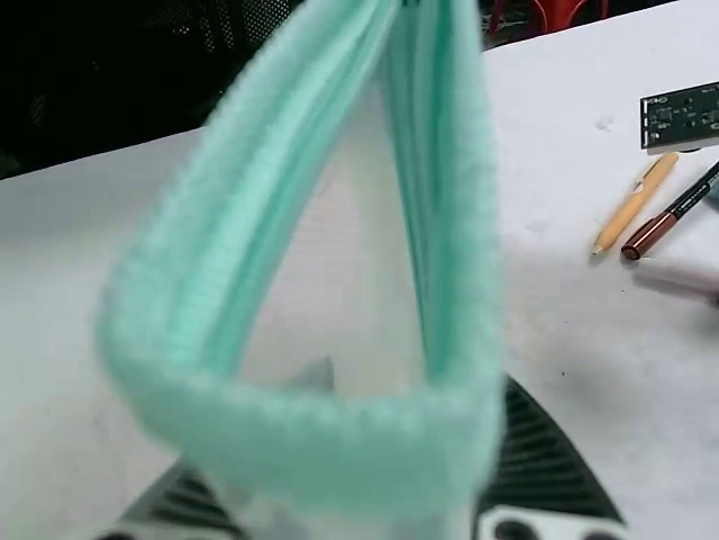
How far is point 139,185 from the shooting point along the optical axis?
1.289 feet

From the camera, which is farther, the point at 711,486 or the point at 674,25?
the point at 674,25

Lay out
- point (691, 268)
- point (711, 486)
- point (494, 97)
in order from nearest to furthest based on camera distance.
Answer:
point (711, 486)
point (691, 268)
point (494, 97)

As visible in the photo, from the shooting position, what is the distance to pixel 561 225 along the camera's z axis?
352mm

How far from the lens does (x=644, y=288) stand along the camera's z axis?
314mm

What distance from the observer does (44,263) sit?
34.0cm

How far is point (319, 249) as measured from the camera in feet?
1.165

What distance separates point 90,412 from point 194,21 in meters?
0.391

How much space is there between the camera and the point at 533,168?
15.51 inches

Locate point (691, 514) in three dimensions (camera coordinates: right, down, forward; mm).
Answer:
(148, 108, 225)

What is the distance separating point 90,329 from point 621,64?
51.6cm

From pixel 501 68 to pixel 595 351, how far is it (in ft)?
1.063

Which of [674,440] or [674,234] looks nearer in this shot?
[674,440]

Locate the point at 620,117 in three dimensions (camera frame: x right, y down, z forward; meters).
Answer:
(0.224, -0.132, 0.437)

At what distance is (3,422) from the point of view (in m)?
0.265

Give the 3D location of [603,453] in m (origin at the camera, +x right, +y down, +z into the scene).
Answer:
(0.117, 0.087, 0.245)

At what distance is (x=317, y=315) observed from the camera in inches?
12.86

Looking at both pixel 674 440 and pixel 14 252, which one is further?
pixel 14 252

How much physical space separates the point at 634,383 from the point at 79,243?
358mm

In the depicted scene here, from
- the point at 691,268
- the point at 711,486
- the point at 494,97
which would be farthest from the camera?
the point at 494,97

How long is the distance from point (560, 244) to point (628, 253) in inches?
1.65

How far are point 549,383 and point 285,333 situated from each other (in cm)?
15.6

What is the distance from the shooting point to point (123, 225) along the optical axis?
364 millimetres
